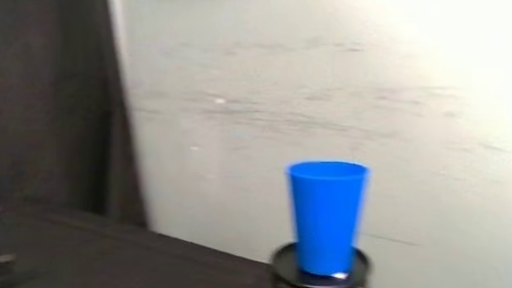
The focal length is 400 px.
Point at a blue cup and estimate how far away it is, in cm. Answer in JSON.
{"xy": [327, 187], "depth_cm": 28.9}
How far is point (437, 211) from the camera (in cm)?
65.3
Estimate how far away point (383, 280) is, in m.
0.744
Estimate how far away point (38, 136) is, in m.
0.829
